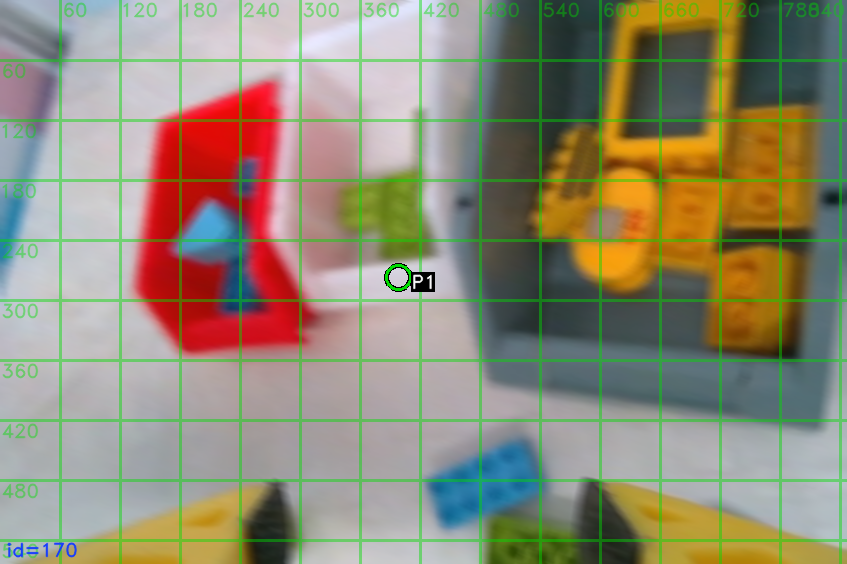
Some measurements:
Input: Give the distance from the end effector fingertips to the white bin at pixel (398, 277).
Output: 28.7 cm.
